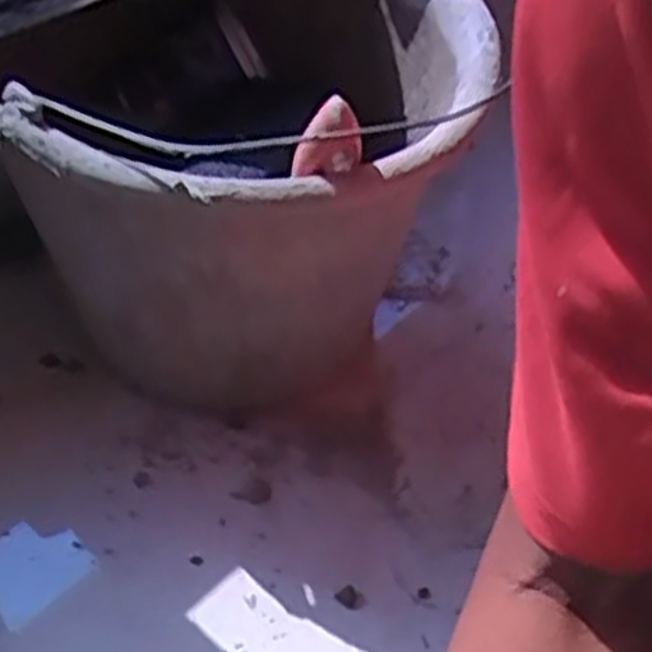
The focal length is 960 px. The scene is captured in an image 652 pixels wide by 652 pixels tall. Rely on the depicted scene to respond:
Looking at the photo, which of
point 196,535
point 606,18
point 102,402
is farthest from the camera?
point 102,402

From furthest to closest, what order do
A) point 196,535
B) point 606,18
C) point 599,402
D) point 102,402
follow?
point 102,402
point 196,535
point 599,402
point 606,18

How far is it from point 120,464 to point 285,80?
9.48 inches

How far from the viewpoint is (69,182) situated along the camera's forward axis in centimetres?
43.7

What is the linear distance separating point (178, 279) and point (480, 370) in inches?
8.60

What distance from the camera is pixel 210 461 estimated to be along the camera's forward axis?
1.830 feet

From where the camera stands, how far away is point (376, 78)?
0.59 metres

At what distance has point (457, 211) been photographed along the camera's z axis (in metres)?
0.68

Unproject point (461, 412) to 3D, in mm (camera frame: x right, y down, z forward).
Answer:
(81, 54, 578)

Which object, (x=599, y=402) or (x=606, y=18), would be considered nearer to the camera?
(x=606, y=18)

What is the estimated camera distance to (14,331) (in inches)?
23.28

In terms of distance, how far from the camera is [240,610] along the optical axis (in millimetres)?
492

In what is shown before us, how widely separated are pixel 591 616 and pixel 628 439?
0.293ft

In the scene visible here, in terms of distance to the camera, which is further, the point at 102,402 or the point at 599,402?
the point at 102,402

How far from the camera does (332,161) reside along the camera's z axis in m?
0.44

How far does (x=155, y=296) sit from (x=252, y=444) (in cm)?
12.7

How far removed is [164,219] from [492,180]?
0.31 m

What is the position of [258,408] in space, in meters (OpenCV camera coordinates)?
(-0.041, 0.051, 0.578)

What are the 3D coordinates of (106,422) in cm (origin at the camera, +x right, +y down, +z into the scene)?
(-13.2, 5.9, 56.9)

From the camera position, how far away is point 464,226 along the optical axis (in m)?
0.68

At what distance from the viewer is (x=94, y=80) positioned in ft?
1.80

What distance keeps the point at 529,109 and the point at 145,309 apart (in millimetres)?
272
